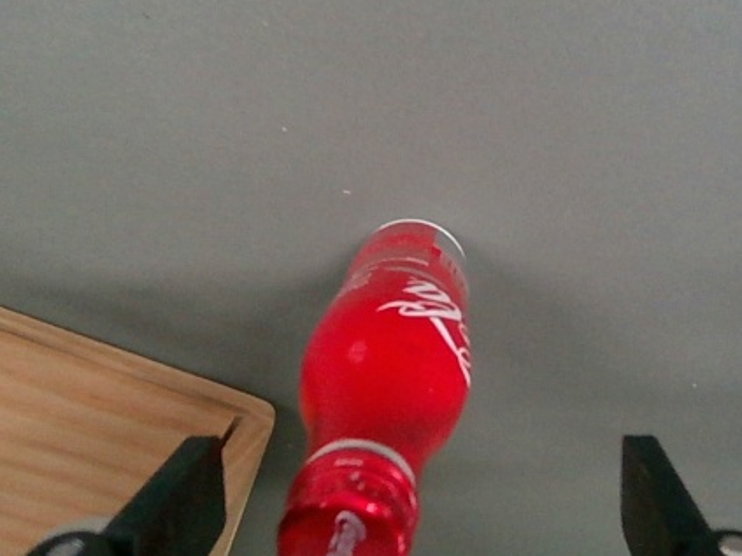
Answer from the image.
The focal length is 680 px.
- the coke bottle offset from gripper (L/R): Left: 0.010 meters.
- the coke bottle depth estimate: 0.186 meters.
